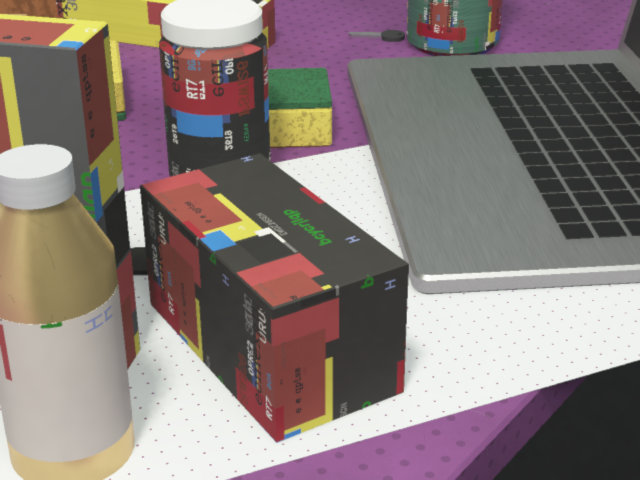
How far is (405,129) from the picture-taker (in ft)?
2.542

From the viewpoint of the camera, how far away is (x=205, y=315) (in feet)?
1.776

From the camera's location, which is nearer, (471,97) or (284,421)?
(284,421)

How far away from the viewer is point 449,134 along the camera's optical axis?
0.767 m

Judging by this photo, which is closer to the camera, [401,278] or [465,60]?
[401,278]

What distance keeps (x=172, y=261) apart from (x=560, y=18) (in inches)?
22.47

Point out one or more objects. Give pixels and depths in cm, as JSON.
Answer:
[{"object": "bottle", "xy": [59, 326], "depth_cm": 44.4}, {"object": "box", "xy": [276, 293], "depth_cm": 48.3}]

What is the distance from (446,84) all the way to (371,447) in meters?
0.402

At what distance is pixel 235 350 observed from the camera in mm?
520

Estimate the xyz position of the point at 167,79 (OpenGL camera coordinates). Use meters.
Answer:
(-0.091, 0.096, -0.686)

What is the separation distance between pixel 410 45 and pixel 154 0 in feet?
0.701

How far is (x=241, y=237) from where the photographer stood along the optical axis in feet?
1.721

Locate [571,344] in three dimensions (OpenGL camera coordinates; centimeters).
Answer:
(12.6, -5.2, -57.5)

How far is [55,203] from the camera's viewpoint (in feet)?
1.424

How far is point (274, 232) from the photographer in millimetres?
528

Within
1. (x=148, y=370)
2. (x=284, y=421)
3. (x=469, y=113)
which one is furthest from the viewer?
(x=469, y=113)

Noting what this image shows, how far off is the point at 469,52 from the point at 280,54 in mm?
153

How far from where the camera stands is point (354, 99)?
0.852 meters
